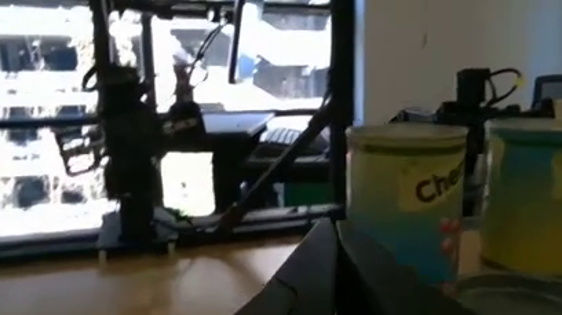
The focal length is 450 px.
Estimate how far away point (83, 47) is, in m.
2.95
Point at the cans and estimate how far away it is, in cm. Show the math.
Pixel: (404, 202)
Opposite edges: (349, 198), (462, 204)
Span in pixels = √((462 − 349)² + (204 − 198)²) = 113 px
Actual span ≈ 6.2 cm
Distance = focal length × actual span ÷ span in pixels = 450 × 6.2 ÷ 113 = 24.7 cm
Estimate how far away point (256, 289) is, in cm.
60.1
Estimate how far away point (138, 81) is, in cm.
60.7
